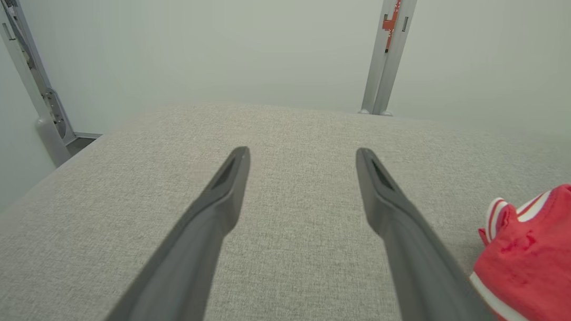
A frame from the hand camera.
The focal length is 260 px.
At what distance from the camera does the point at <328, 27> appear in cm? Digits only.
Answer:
62.9
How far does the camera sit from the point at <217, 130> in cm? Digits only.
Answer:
36.7
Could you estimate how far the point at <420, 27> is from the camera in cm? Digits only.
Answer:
60.8
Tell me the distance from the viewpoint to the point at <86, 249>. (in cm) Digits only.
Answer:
21.7
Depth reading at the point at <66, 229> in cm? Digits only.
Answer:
23.4
